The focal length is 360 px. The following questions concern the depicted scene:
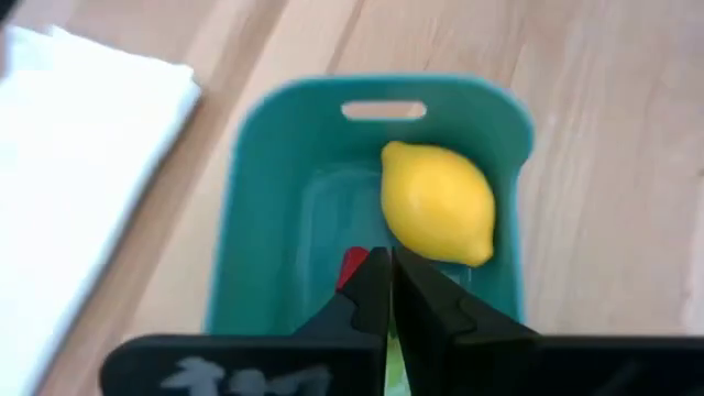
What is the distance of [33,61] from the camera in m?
0.203

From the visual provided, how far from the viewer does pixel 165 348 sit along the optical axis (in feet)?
0.111

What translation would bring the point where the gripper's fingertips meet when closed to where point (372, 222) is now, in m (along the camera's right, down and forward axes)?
(-0.002, -0.008, 0.062)

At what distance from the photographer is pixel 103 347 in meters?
0.171

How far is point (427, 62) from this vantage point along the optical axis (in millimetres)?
195

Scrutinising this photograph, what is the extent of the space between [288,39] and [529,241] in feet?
0.562

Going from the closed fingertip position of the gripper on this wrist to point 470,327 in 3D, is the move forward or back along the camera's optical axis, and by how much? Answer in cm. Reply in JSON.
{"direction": "back", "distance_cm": 5.0}

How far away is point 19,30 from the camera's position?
202 millimetres

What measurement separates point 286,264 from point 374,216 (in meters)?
0.047

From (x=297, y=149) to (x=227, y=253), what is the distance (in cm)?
5.8

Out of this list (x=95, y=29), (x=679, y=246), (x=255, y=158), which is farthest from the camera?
(x=95, y=29)

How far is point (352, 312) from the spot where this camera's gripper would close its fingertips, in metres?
0.046

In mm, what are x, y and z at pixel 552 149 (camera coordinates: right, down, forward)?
(98, -25, 175)

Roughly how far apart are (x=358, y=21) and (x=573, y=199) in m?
0.151

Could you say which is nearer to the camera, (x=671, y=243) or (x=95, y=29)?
(x=671, y=243)

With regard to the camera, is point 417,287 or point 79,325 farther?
point 79,325

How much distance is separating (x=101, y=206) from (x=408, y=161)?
158 millimetres

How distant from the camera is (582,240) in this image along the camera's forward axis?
162mm

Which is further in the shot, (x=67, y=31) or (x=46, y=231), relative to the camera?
(x=67, y=31)

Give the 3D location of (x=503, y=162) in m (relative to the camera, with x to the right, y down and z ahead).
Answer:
(0.057, -0.015, 0.136)

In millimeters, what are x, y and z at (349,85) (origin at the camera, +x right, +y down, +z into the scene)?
(-2, -44, 135)

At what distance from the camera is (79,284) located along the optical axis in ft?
0.565

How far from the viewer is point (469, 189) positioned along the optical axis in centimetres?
13.3

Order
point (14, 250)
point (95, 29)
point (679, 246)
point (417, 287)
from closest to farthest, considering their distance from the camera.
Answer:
point (417, 287) < point (679, 246) < point (14, 250) < point (95, 29)

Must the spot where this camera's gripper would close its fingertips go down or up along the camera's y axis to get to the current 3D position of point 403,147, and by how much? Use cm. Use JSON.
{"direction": "up", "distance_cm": 4.0}

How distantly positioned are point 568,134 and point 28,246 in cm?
27.9

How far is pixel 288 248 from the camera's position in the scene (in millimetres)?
166
